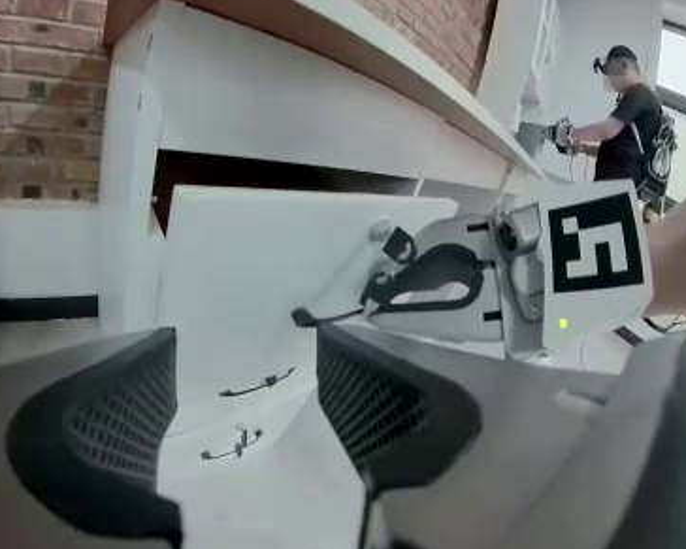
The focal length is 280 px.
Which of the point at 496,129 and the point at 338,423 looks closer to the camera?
the point at 338,423

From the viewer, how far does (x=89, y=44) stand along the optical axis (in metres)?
0.284

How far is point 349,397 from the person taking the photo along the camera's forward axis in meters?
0.093

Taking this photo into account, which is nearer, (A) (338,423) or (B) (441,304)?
(A) (338,423)

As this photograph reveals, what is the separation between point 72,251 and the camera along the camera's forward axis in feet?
1.626

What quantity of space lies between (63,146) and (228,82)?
0.605m

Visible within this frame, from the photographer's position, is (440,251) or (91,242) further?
(91,242)

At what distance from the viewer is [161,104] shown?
0.105 metres

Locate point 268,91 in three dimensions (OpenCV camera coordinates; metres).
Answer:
(-0.040, -0.110, 0.144)

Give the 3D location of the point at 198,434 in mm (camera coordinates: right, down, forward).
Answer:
(-191, 250, 380)

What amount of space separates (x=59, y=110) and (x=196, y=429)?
2.184ft

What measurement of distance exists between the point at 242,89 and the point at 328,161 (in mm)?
98

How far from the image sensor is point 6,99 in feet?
0.731

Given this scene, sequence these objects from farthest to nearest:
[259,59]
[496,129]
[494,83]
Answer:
1. [494,83]
2. [496,129]
3. [259,59]

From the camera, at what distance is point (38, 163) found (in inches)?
13.76

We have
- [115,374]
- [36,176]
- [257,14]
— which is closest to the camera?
[115,374]

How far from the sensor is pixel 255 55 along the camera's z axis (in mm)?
123

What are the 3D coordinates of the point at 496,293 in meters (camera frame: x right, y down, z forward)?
(0.108, 0.017, 0.207)

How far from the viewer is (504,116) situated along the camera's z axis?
1438 millimetres

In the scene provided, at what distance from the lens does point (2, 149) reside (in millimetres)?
273

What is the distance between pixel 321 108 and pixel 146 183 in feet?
0.433

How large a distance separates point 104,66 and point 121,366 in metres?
0.667

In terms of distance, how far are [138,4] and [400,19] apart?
1.159 m
